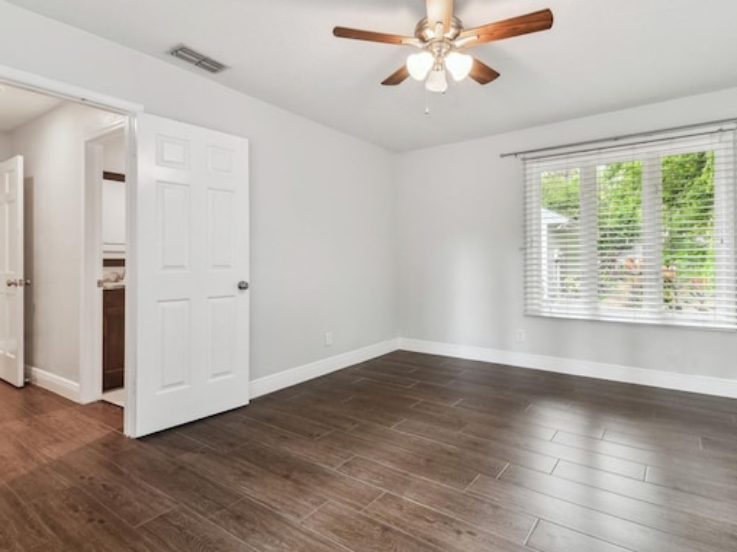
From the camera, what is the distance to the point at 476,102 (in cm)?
354

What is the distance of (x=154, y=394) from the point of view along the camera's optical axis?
9.51 feet

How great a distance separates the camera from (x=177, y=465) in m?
2.46

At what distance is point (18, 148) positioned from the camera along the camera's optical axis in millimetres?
4573

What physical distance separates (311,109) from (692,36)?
2.92 metres

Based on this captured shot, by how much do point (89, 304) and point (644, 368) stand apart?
5.00m

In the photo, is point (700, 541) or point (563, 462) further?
point (563, 462)

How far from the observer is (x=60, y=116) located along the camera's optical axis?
12.7ft

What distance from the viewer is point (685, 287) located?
345 centimetres

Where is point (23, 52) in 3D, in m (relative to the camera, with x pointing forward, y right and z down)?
(2.36, -1.95, -1.27)

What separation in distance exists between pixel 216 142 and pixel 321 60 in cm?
104

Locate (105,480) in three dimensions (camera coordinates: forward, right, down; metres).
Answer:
(2.32, -1.43, 1.11)

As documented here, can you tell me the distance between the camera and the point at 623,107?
3669mm

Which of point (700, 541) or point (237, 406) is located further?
point (237, 406)

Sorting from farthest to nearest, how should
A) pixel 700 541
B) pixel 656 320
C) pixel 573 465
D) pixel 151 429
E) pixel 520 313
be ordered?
1. pixel 520 313
2. pixel 656 320
3. pixel 151 429
4. pixel 573 465
5. pixel 700 541

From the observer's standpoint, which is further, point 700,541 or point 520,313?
point 520,313

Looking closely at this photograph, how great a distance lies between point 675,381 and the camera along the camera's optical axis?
3.56 metres

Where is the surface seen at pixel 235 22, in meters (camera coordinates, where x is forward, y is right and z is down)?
(2.43, -0.79, -1.52)

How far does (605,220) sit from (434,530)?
3.31 meters

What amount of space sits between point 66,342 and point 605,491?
14.1ft

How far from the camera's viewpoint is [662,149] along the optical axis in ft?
11.6

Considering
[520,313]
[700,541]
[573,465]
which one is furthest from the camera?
[520,313]

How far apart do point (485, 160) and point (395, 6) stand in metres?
2.67
